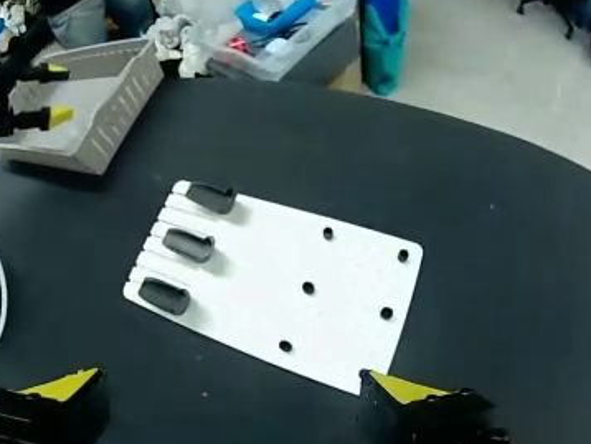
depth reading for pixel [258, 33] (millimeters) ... 680
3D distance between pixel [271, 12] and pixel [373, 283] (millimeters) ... 634
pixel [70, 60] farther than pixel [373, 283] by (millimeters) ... 206
